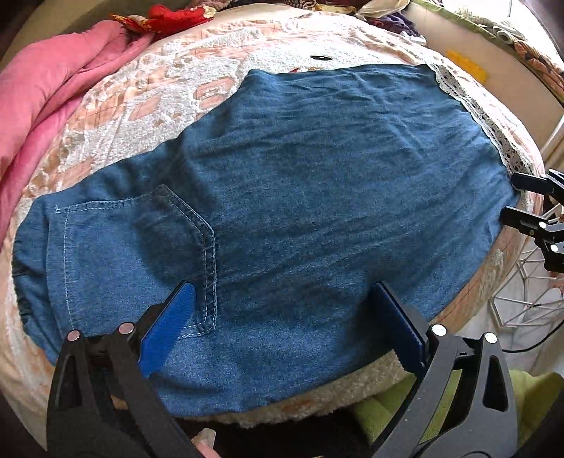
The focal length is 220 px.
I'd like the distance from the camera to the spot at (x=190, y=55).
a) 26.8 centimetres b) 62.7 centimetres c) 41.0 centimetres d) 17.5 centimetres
a) 26.8 centimetres

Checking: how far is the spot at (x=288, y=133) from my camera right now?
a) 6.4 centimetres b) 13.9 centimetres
b) 13.9 centimetres

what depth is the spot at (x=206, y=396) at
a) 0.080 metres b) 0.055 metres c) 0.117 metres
a) 0.080 metres

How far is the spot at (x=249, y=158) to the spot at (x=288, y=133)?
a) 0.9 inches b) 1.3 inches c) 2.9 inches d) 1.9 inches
b) 1.3 inches

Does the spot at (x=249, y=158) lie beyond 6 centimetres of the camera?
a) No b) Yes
b) Yes

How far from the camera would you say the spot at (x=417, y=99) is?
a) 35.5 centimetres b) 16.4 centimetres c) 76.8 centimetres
b) 16.4 centimetres

